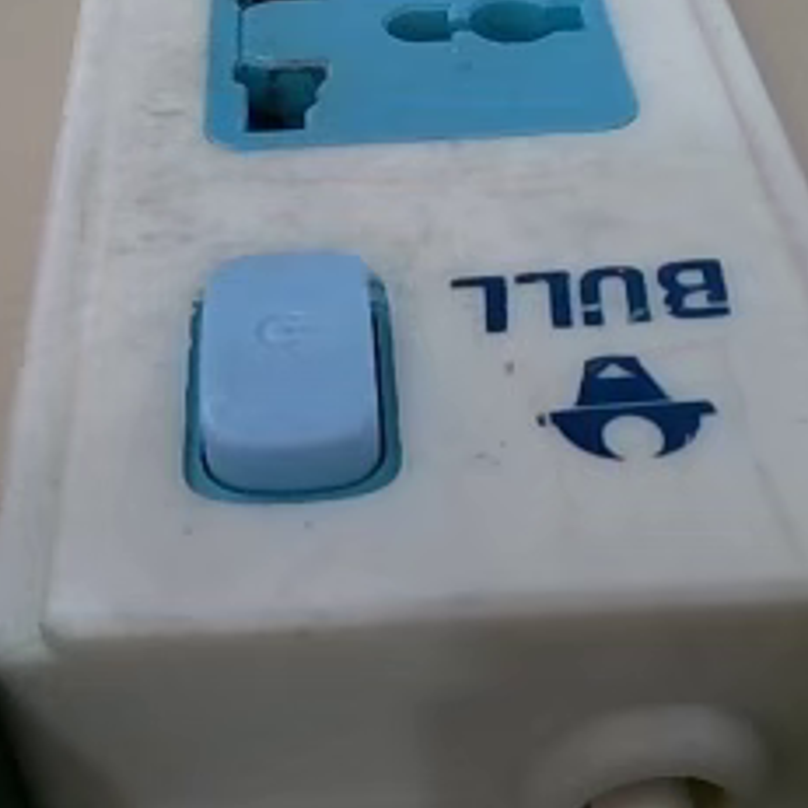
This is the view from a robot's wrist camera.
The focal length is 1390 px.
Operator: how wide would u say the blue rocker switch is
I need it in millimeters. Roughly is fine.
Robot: 10 mm
